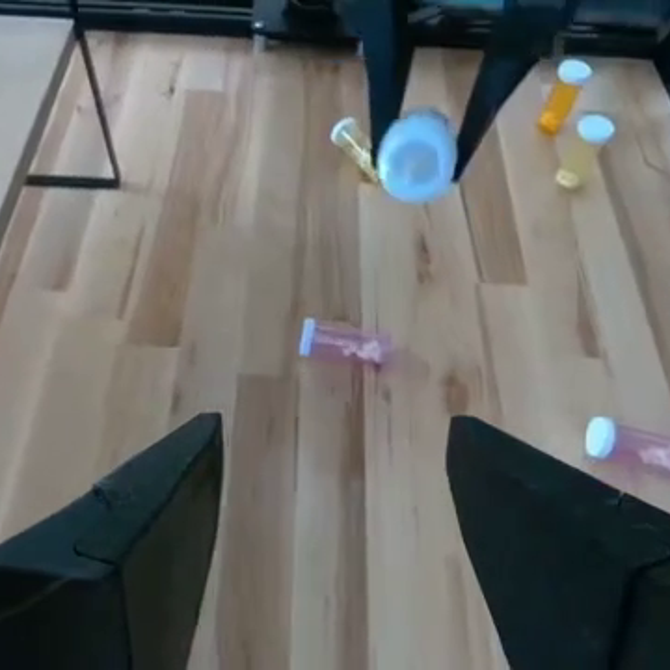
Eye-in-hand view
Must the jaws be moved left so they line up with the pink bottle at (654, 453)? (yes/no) no
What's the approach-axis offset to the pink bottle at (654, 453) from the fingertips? 25.2 cm
